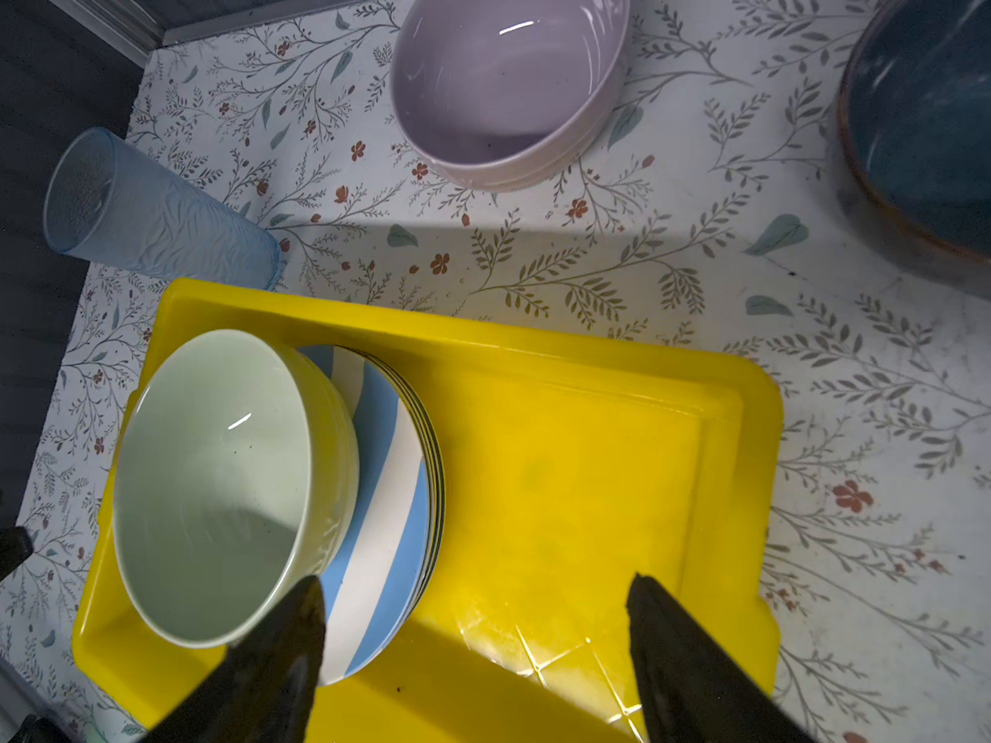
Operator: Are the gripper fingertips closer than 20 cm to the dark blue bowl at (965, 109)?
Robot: no
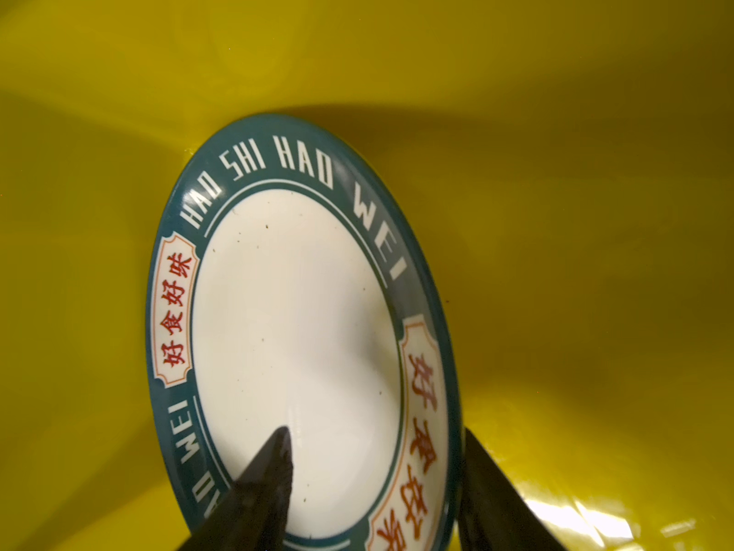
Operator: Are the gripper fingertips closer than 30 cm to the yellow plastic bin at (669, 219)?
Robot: yes
